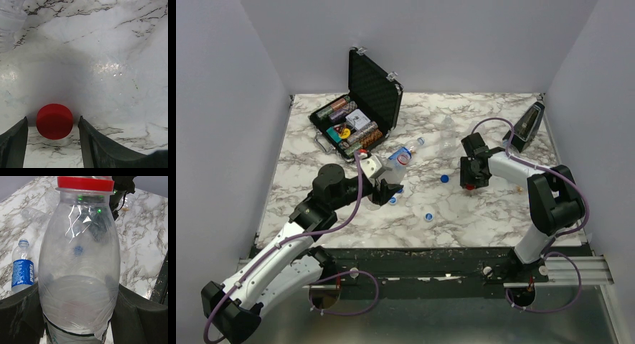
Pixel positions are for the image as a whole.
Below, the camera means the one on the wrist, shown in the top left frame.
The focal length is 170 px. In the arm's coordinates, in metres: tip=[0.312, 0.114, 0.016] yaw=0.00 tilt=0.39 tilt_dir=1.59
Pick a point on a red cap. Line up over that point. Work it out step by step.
Red cap: at (54, 120)
Where the gripper would land: (53, 122)
Offset right in the image ~ 0.001 m
Offset up in the image ~ 0.008 m
Image right, in the arm's axes = (cos(yaw), sin(yaw)) = (cos(0.00), sin(0.00)) = (1.000, 0.000)
Image up, in the arm's axes = (-sin(yaw), cos(yaw)) = (0.000, 1.000)
Move = offset right * image right + offset up * image up = 0.001 * (1.000, 0.000) + 0.008 * (0.000, 1.000) = (0.001, 0.008) m
New position = tip + move = (0.312, 0.114) + (0.001, 0.008) = (0.313, 0.122) m
Length of the move = sqrt(0.001**2 + 0.008**2) = 0.008 m
Lined up before the move (within 0.02 m)? 0.008 < 0.02, so yes
